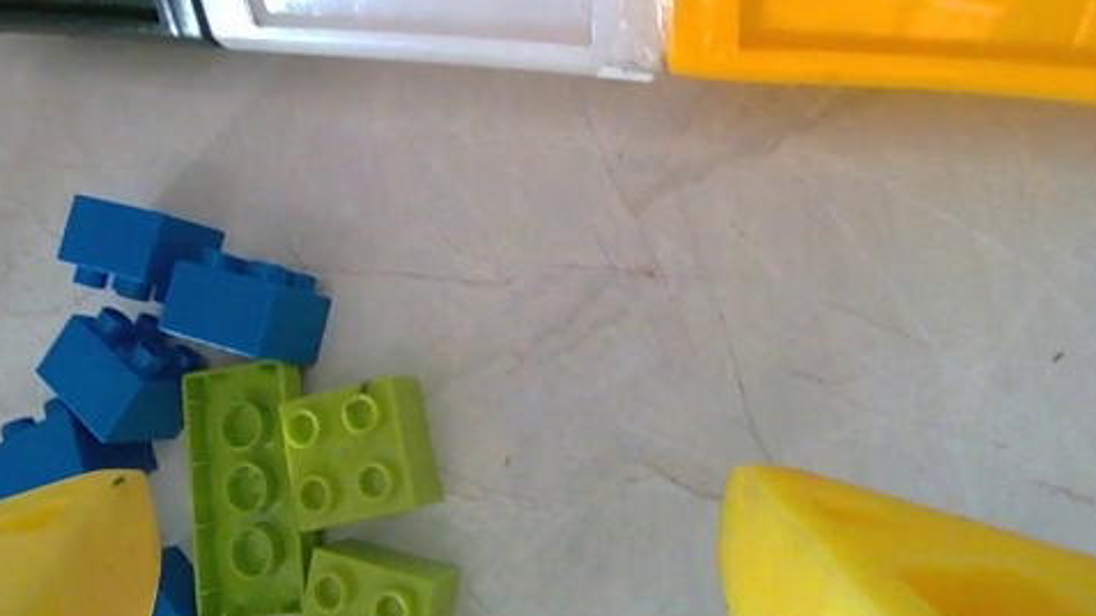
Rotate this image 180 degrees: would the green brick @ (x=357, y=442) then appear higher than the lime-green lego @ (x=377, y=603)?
No

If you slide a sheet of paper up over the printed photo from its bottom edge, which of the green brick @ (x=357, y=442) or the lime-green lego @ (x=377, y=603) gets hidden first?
The lime-green lego

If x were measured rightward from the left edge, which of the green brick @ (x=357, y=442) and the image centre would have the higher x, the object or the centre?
The centre

